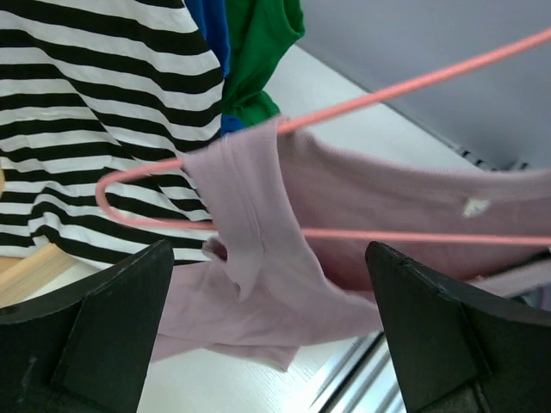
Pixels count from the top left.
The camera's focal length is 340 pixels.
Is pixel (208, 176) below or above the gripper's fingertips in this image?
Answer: above
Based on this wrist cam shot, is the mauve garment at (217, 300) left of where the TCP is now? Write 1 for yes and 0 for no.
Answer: 1
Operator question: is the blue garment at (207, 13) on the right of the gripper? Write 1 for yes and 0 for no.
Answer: 0
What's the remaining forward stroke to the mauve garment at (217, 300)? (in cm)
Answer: 10.8
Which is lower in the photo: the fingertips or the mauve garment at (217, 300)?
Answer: the mauve garment at (217, 300)
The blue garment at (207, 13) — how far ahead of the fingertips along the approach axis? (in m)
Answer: 0.292
